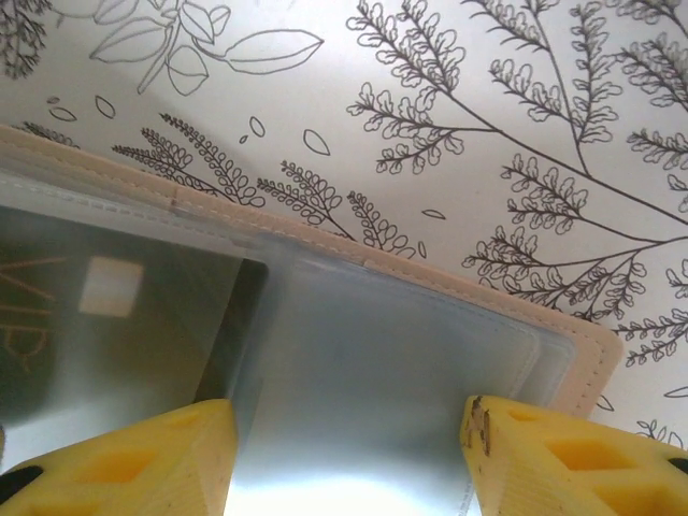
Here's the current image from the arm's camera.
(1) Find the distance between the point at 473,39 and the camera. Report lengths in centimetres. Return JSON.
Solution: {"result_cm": 8.3}
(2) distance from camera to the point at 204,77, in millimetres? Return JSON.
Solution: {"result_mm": 89}
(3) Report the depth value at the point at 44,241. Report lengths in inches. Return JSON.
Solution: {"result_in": 3.7}
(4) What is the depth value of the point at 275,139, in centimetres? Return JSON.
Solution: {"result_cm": 9.0}
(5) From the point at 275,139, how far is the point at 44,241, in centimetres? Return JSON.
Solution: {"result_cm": 5.8}
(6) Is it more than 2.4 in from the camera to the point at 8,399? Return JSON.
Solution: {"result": true}
